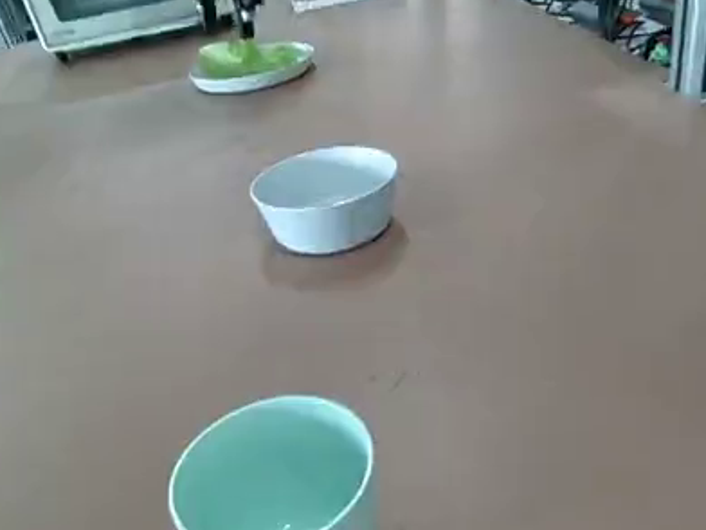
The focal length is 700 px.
Which is closest to the camera between the cup seen at (272, 487) and the bowl seen at (308, 184)?
A) the cup
B) the bowl
A
Tell me if the bowl seen at (308, 184) is wider than 30 centimetres.
A) Yes
B) No
B
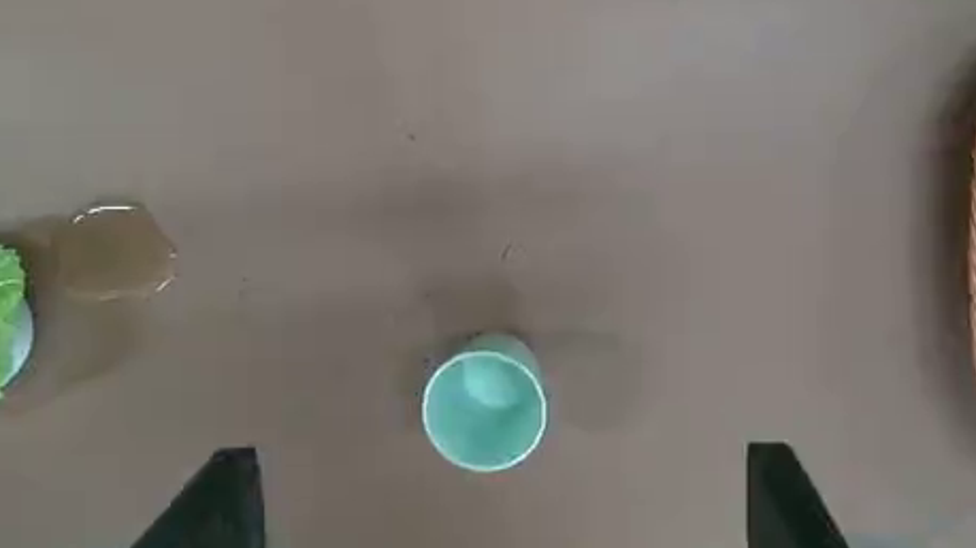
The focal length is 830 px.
Tell me if the green cup seen at (484, 408) is wider than 20 centimetres.
A) No
B) Yes
A
